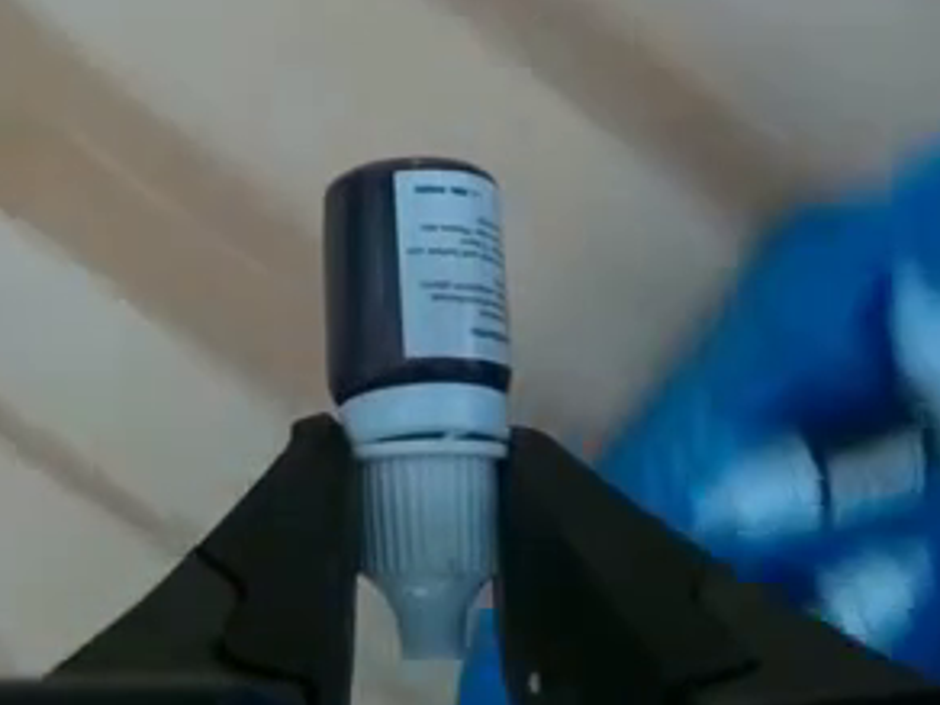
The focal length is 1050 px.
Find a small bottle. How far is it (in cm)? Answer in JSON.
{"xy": [413, 223], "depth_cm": 10.2}
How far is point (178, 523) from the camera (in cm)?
24.0
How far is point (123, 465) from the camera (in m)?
0.237
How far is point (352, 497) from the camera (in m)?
0.093
